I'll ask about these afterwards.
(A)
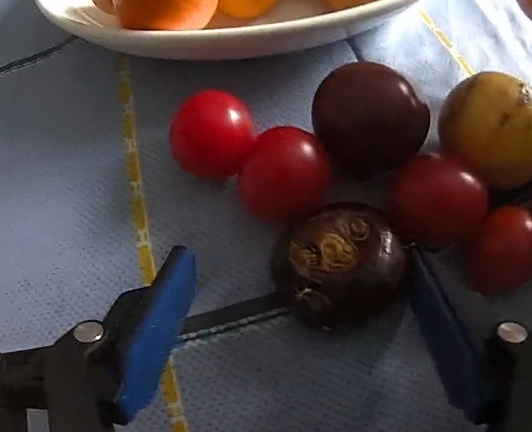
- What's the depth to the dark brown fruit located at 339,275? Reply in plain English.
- The dark brown fruit located at 339,275 is at a depth of 10.9 cm.
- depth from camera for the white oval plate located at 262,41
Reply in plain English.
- The distance between the lens and the white oval plate located at 262,41 is 13.3 cm.
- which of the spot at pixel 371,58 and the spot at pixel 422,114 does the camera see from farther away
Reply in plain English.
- Comparing the spot at pixel 422,114 and the spot at pixel 371,58, the more distant object is the spot at pixel 371,58.
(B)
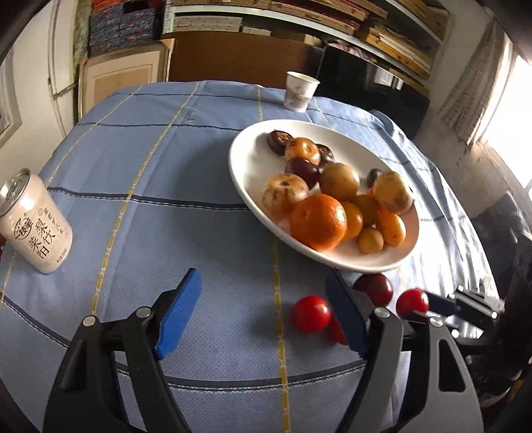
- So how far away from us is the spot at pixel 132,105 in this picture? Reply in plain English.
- The estimated depth of the spot at pixel 132,105 from the camera is 32.0 cm.
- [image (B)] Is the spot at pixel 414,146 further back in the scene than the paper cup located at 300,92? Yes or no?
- yes
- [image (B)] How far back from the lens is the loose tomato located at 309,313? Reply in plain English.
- The distance between the camera and the loose tomato located at 309,313 comes out to 13.4 cm.
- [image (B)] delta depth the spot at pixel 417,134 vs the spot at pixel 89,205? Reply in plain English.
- How much farther the spot at pixel 417,134 is than the spot at pixel 89,205 from the camera: 106.7 cm.
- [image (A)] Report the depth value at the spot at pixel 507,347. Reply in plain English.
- The scene depth at the spot at pixel 507,347 is 6.8 cm.
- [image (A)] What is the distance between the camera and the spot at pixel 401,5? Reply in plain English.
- The range from the camera to the spot at pixel 401,5 is 13.5 cm.
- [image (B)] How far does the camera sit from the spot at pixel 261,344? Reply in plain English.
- The camera sees the spot at pixel 261,344 at a depth of 13.6 cm.
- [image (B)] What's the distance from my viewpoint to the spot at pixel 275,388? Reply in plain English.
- From the lens, the spot at pixel 275,388 is about 11.5 cm away.
